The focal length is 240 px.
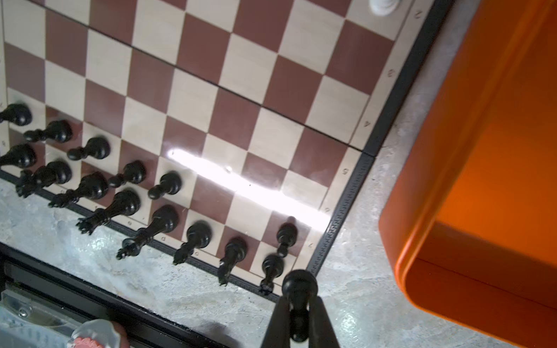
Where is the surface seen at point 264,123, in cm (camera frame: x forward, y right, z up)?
(16.3, -0.8, 3.2)

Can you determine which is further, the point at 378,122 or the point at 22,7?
the point at 22,7

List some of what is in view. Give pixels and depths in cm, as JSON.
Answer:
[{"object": "black pawn", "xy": [299, 286], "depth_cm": 9.6}, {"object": "black men", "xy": [122, 203], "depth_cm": 19.4}]

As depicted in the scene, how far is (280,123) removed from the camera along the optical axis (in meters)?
0.160

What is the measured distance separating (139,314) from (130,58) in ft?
0.796

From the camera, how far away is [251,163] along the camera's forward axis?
6.82 inches

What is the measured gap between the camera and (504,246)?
0.538ft

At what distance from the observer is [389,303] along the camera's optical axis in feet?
0.667

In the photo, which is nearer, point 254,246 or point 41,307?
point 254,246

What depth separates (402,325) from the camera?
0.208 m

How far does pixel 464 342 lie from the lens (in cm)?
20.0

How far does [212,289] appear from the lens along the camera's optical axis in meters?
0.240

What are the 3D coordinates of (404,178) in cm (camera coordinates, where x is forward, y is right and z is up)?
(15.6, 8.7, -0.3)

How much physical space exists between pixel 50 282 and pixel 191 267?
0.172 metres

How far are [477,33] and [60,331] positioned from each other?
18.44 inches

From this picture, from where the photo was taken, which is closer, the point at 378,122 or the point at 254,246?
the point at 378,122

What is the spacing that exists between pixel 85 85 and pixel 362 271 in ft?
0.823

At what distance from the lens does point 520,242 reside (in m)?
0.161
